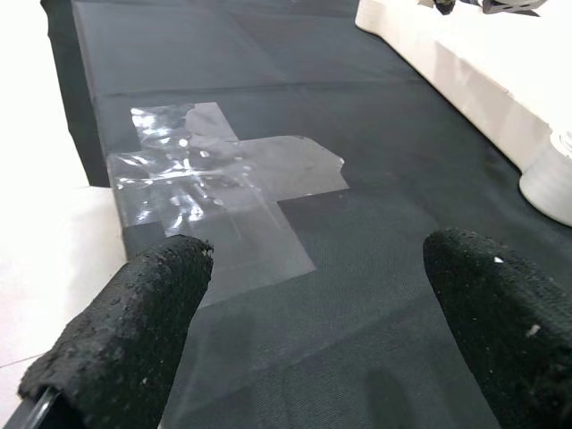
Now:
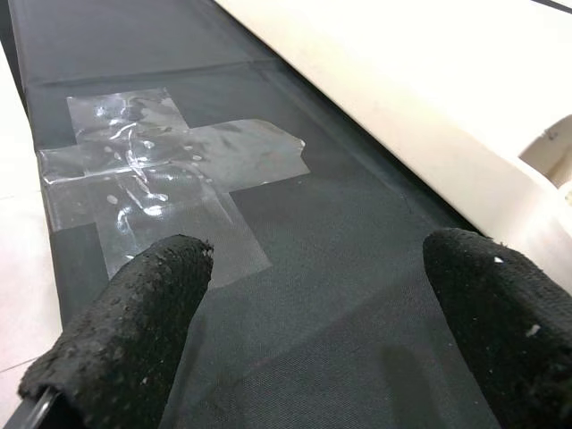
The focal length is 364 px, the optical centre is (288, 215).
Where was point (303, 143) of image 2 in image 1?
[342, 160]
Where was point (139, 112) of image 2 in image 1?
[195, 123]
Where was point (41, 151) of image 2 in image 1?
[110, 155]
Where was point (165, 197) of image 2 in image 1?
[220, 203]
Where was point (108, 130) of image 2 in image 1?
[168, 138]
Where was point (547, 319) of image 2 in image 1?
on the gripper
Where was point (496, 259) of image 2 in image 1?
on the gripper
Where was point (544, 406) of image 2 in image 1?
on the gripper
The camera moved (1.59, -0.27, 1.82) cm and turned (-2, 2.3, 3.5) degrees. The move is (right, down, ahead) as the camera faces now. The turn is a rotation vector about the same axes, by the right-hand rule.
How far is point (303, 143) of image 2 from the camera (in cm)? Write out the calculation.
In image 1: (342, 160)
Lens distortion: small
Without the rotation = (342, 160) rotated by (2, -2.3, -3.5) degrees = (324, 144)
Shift in x = 324 - 303 = 21 px
Pixels from centre = 324 - 288 = 36 px
Depth = (focal length · move right - pixels from centre · move ahead) / shift = (364 · 1.59 - 36 · 1.82) / 21 = (578.76 - 65.52) / 21 = 513.24 / 21 = 24.4 cm
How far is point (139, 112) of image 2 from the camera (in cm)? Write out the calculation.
In image 1: (195, 123)
Lens distortion: small
Without the rotation = (195, 123) rotated by (2, -2.3, -3.5) degrees = (172, 115)
Shift in x = 172 - 139 = 33 px
Pixels from centre = 172 - 288 = -116 px
Depth = (focal length · move right - pixels from centre · move ahead) / shift = (364 · 1.59 - (-116) · 1.82) / 33 = (578.76 - (-211.12)) / 33 = 789.88 / 33 = 23.9 cm
